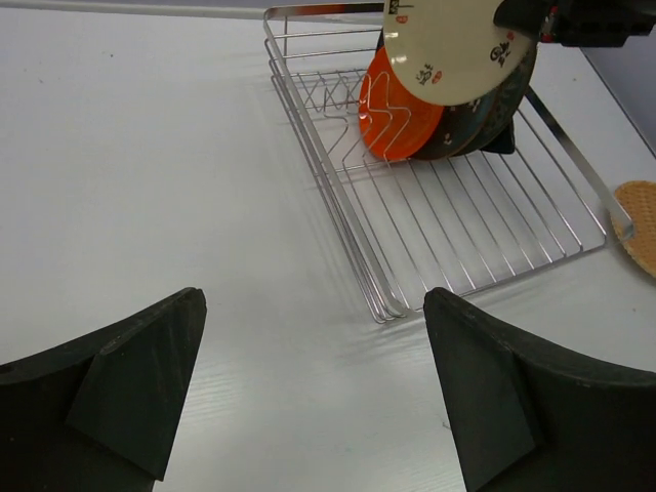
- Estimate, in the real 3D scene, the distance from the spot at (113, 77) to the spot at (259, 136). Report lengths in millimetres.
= 206
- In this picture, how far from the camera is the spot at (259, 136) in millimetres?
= 518
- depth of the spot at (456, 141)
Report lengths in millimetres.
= 451
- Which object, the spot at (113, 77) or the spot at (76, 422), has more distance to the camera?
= spot at (113, 77)
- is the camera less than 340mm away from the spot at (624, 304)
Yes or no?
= no
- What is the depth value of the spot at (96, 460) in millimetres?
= 82
